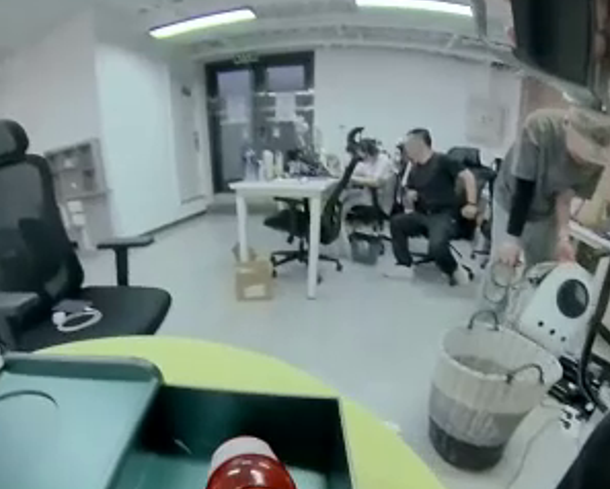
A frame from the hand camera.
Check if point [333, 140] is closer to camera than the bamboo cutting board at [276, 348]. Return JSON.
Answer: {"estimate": null}
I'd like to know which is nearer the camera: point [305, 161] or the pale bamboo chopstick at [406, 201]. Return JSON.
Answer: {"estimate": null}
